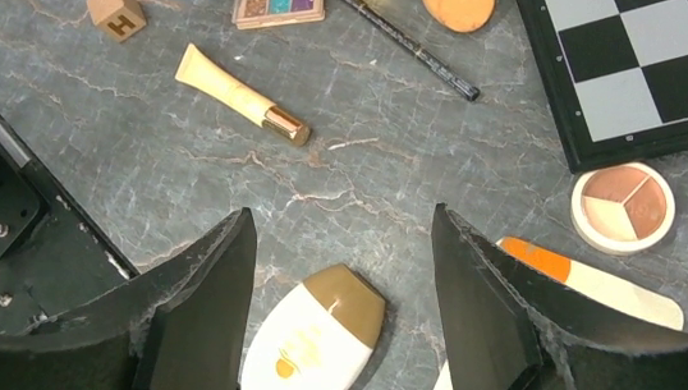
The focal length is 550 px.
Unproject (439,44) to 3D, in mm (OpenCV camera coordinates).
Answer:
(63, -100, 360)

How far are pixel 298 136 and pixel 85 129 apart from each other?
7.54 inches

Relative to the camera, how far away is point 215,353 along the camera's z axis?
0.343 feet

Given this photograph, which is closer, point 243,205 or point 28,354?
point 28,354

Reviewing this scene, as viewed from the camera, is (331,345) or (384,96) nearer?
(331,345)

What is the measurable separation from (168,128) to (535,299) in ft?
1.208

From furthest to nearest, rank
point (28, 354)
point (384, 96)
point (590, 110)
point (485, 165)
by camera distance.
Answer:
point (384, 96), point (485, 165), point (590, 110), point (28, 354)

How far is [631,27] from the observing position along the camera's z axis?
0.304 m

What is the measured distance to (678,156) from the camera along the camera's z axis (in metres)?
0.298

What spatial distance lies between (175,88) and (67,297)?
0.552 ft

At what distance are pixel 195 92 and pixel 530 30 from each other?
241mm

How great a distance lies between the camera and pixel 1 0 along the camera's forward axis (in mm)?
512

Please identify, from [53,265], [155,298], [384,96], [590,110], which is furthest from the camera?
[53,265]

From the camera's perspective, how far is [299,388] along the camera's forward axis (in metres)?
0.307

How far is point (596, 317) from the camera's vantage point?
0.253 ft

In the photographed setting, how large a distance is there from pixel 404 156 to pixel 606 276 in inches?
5.22

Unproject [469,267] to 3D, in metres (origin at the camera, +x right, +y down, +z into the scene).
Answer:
(0.024, 0.013, 0.104)

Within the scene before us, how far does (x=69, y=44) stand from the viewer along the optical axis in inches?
18.43

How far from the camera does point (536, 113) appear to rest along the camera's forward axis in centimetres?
32.9

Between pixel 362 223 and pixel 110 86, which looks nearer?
pixel 362 223

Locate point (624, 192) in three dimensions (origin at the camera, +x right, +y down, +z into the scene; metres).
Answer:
(0.148, -0.002, 0.288)

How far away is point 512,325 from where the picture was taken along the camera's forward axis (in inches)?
3.08

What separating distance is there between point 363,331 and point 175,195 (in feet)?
0.566
